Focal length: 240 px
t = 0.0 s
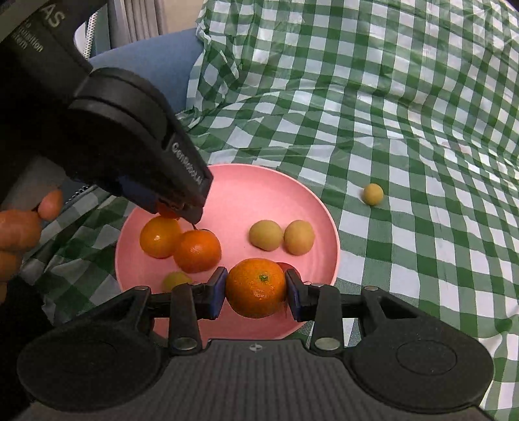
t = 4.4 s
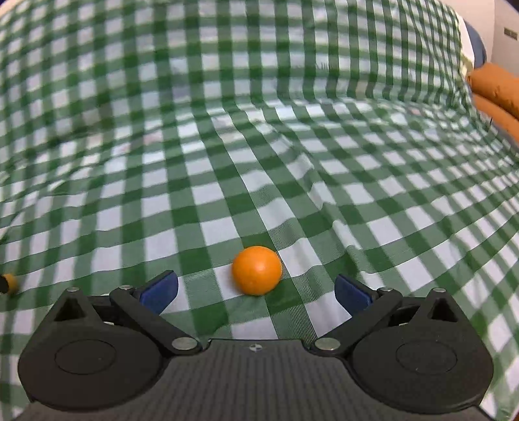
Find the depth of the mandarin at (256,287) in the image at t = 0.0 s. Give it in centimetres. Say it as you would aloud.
Twelve centimetres.
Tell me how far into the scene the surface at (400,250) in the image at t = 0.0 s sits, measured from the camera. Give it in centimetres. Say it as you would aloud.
Twenty-three centimetres.
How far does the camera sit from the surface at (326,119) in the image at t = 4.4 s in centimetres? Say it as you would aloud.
Forty-two centimetres.
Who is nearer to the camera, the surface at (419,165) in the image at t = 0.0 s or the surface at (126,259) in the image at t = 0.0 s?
The surface at (126,259) in the image at t = 0.0 s.
